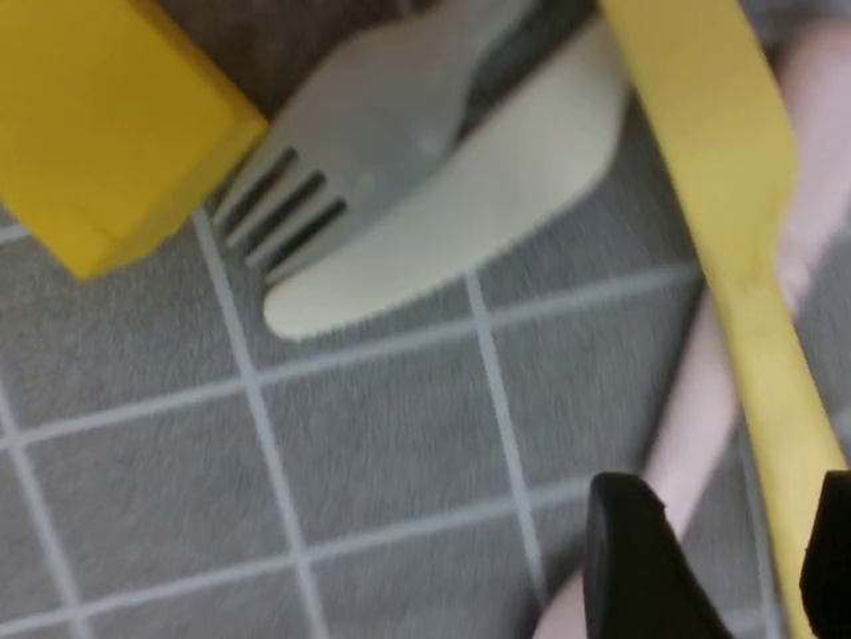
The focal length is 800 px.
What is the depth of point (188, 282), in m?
0.163
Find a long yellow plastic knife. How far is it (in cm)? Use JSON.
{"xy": [739, 149], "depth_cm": 15.6}
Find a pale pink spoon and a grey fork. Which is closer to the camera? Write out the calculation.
Pale pink spoon: pixel (701, 409), depth ≈ 17.4 cm
Grey fork: pixel (370, 125), depth ≈ 15.0 cm
Compare the depths: 15.0 < 17.4
Answer: grey fork
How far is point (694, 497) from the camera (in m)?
0.177
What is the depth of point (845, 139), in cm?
16.2
